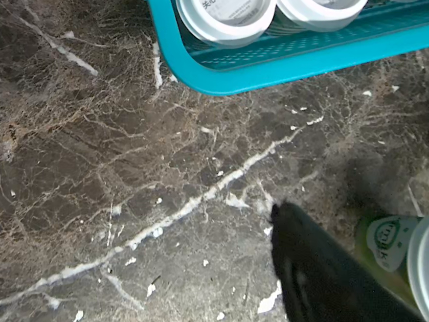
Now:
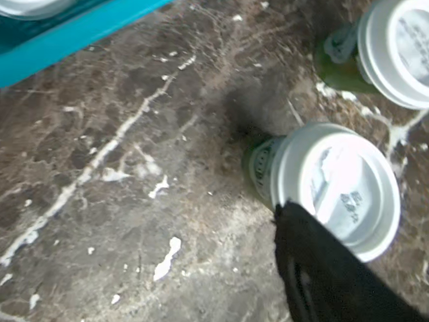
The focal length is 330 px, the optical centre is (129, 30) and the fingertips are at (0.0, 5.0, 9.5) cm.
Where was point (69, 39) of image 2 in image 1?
[260, 77]
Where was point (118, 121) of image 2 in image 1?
[246, 154]
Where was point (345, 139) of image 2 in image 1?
out of view
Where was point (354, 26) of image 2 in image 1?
out of view
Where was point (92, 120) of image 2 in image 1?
[223, 146]
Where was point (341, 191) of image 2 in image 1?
out of view
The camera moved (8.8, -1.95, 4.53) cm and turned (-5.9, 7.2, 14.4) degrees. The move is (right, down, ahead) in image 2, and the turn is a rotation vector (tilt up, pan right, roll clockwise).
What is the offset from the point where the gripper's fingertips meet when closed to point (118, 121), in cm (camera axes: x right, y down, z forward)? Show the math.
In image 1: (246, 154)
Lens distortion: small
Without the rotation = (246, 154) rotated by (5.9, -7.2, -14.4) degrees = (220, 87)
Shift in x = 220 − 118 = 102 px
Pixels from centre = 220 − 129 = 91 px
Depth = (focal length × move right − pixels from centre × move ahead) / shift = (330 × 8.8 − 91 × 4.53) / 102 = (2904 − 412.23) / 102 = 2491.77 / 102 = 24.4 cm
Right of the camera ≈ -0.8 cm
Down from the camera ≈ 6.3 cm
Offset = (right, down, depth) − fingertips = (-0.8, 6.3, 24.4) − (0.0, 5.0, 9.5) = (-0.8, 1.3, 14.9) cm
Is that point where the fingertips would close? no
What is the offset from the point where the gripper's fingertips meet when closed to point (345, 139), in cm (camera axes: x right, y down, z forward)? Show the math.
In image 1: out of view, so can't triangulate
Estimated depth ≈ 19.1 cm
Right of the camera ≈ 12.5 cm
Down from the camera ≈ 5.9 cm
Offset = (right, down, depth) − fingertips = (12.5, 5.9, 19.1) − (0.0, 5.0, 9.5) = (12.5, 0.9, 9.6) cm
Is that point where the fingertips would close? no
